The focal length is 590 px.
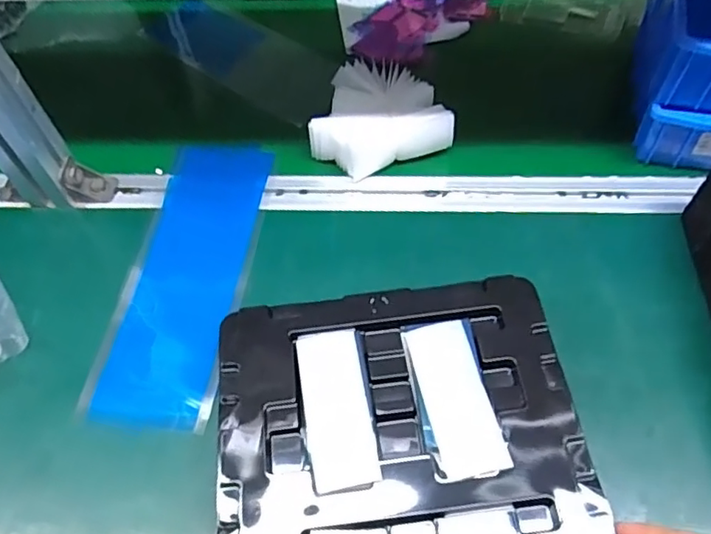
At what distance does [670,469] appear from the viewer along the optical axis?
38.0 cm

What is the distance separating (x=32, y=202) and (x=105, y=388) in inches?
7.87

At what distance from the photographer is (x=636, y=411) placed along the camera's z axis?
0.40 meters

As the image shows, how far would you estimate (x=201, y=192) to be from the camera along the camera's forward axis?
1.705ft

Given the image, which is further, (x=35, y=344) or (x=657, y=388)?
(x=35, y=344)

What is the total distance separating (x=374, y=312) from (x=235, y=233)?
162mm

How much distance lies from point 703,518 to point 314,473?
24.6cm

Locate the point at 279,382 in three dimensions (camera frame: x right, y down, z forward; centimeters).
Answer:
(-4.9, 7.4, 37.7)

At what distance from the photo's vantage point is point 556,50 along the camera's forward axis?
0.65m

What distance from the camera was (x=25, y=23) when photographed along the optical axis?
2.255ft

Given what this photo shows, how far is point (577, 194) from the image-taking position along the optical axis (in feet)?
1.69

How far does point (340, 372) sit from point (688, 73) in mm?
343

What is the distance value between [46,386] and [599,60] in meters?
0.62

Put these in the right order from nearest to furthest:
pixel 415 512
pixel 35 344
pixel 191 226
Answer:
pixel 415 512, pixel 35 344, pixel 191 226

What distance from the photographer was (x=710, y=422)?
394 mm

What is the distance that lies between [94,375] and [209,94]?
1.573ft

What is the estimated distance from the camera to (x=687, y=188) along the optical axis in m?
0.49

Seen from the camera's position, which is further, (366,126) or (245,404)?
(366,126)

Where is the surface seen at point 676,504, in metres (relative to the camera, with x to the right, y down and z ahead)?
(0.203, 0.150, 0.370)

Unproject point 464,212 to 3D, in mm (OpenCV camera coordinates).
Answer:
(94, -47, 507)

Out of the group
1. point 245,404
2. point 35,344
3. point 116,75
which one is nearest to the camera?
point 245,404

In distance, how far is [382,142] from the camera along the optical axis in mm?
517

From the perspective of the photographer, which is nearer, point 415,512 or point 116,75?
point 415,512
